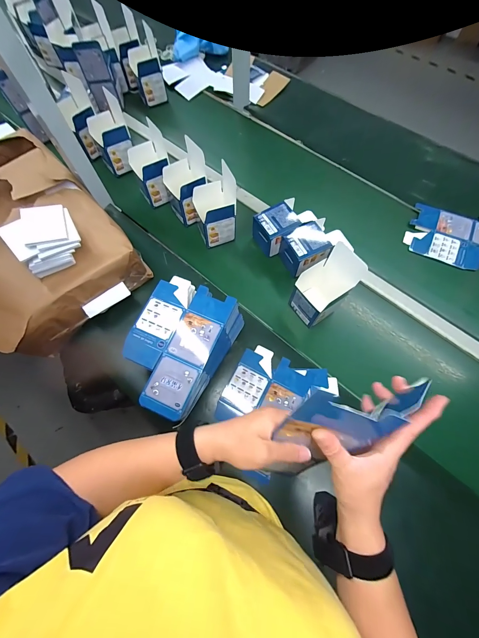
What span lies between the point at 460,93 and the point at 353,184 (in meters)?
1.995

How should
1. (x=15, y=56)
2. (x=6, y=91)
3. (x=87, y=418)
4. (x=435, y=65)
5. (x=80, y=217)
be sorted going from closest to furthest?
1. (x=15, y=56)
2. (x=80, y=217)
3. (x=6, y=91)
4. (x=87, y=418)
5. (x=435, y=65)

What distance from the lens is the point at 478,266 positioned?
0.662 metres

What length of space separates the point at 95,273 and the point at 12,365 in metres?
0.982

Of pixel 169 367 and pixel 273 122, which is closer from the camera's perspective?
pixel 169 367

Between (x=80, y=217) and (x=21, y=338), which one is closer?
(x=21, y=338)

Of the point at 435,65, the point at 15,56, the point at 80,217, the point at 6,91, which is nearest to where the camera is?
the point at 15,56

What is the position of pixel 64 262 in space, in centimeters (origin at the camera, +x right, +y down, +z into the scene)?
(-35.4, -11.4, 54.2)

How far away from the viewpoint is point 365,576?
0.262 meters

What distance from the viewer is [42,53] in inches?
36.10

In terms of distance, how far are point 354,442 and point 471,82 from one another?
8.952ft

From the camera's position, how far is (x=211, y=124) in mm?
886

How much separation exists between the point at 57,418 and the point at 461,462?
1.452m

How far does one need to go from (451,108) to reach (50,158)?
261.4 centimetres

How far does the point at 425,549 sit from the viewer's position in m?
0.477

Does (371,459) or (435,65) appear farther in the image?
(435,65)

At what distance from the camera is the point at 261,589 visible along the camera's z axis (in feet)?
0.623

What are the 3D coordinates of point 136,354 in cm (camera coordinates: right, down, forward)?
(-18.8, 6.4, 48.9)

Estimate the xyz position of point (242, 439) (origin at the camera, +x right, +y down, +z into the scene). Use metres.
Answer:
(0.003, 0.126, 0.280)

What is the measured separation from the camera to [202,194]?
0.642 m

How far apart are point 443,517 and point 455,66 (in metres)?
2.682

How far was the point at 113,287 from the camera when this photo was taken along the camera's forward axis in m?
0.592

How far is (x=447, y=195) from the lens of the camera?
2.558 feet
